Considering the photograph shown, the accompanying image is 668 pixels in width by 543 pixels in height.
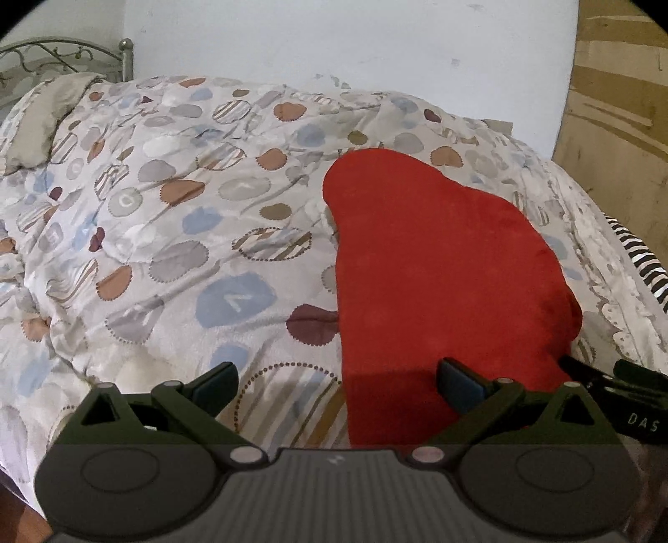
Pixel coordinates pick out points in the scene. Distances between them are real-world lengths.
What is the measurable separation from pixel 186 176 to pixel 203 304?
0.806 ft

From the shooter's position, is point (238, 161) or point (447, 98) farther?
point (447, 98)

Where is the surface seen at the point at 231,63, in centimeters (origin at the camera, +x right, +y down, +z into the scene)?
(-51.3, -109.7, 113.4)

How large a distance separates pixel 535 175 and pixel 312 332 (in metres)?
0.58

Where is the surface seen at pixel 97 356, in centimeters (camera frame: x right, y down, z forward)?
(-20.0, 5.5, 19.6)

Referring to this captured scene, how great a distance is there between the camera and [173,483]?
45mm

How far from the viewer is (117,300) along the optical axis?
9.55 inches

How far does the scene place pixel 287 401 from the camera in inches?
7.82

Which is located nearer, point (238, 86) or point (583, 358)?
point (583, 358)

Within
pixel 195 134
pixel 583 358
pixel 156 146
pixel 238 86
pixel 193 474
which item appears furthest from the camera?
pixel 238 86

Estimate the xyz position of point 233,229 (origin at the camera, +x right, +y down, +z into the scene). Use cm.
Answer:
(-11.4, -6.6, 32.0)

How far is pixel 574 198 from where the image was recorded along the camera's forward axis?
494 millimetres

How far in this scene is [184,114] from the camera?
0.48 m

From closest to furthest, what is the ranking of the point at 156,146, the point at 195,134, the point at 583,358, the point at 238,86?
the point at 583,358 < the point at 156,146 < the point at 195,134 < the point at 238,86

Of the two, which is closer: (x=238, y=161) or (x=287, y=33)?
(x=238, y=161)

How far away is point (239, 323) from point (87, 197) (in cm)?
37.3

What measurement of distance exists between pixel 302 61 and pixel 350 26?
28.1 centimetres

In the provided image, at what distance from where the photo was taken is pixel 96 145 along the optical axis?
0.42 metres

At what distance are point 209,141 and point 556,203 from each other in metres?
0.64

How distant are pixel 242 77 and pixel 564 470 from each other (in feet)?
5.38

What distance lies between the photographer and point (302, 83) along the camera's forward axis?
47.13 inches

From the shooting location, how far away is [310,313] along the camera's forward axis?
245 mm

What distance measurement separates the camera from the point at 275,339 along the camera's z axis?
22.7 cm
